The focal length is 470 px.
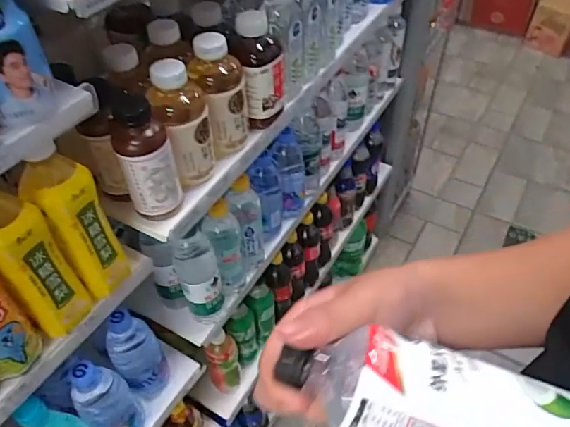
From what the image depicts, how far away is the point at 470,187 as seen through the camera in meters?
2.094

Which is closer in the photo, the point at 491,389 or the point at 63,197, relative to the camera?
the point at 491,389

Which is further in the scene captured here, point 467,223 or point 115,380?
point 467,223

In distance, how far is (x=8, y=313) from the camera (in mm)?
451

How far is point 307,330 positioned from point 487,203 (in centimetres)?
197.3

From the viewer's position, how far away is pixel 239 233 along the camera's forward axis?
2.473 feet

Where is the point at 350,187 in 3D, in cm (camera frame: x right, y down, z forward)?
(17.4, -6.9, 126.2)

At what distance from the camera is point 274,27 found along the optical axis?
2.191ft

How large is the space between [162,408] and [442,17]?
1319 millimetres

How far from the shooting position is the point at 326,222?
1143mm

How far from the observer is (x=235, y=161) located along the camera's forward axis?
63.9cm

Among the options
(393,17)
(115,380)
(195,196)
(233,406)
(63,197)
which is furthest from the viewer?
(393,17)

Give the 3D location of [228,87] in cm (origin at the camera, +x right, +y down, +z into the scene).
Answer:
(-7.2, -15.8, 59.7)

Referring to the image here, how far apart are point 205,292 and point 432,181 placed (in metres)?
1.608

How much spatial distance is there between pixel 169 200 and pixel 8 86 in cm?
22.9

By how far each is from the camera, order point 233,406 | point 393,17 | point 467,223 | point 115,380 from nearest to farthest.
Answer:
point 115,380, point 233,406, point 393,17, point 467,223

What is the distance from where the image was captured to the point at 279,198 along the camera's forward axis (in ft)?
2.915

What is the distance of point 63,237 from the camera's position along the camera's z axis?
0.482 metres

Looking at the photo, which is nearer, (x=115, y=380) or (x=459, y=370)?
(x=459, y=370)

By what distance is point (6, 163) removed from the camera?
1.254ft

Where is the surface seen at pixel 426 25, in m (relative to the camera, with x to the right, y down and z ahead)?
(0.402, -0.536, 1.356)

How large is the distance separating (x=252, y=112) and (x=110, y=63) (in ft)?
0.672

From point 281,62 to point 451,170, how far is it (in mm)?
1676
